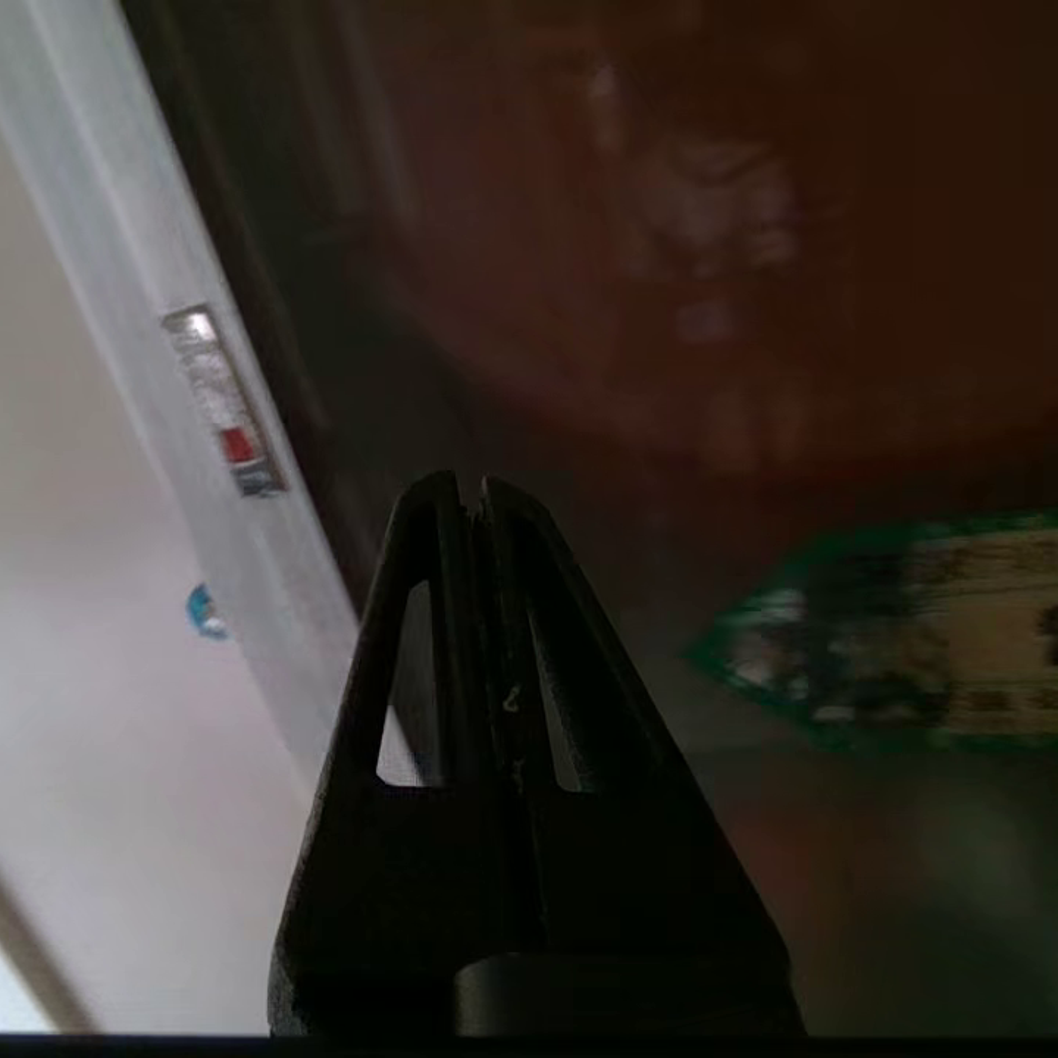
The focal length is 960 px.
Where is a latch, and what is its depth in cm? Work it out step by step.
Pixel: (224, 400)
Edge pixels: (181, 309), (268, 495)
Apparent size = √((268 − 181)² + (495 − 309)²) = 205 px
Physical size ≈ 8.6 cm
Distance from the camera = focal length × physical size ÷ apparent size = 960 × 8.6 ÷ 205 = 40.3 cm
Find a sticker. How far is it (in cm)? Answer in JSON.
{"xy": [1002, 634], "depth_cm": 34.3}
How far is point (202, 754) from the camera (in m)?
0.876
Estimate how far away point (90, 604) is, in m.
0.828
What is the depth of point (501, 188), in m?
0.357
